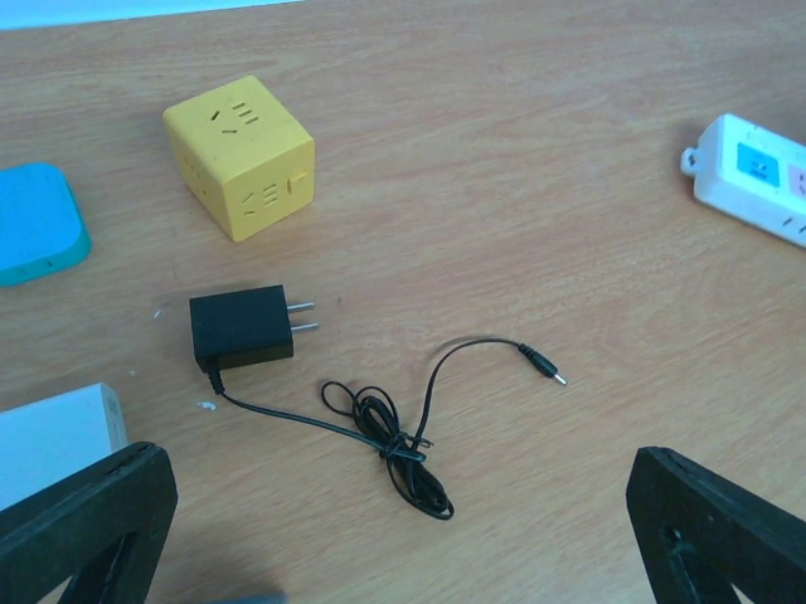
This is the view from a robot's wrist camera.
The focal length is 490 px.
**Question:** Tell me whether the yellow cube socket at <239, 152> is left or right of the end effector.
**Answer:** Left

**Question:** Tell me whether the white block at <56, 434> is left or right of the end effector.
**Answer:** Left

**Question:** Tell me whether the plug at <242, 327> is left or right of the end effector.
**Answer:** Left

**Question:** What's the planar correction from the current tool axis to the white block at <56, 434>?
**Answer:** 15 centimeters left and 7 centimeters down

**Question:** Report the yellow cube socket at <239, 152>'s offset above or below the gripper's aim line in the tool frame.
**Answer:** 3 centimeters up

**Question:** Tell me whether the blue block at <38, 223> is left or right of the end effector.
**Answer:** Left

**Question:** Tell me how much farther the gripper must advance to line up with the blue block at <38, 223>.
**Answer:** 18 centimeters

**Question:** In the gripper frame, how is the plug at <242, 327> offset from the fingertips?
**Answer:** 8 centimeters left, 5 centimeters down and 15 centimeters forward

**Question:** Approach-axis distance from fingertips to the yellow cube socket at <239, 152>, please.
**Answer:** 19 centimeters

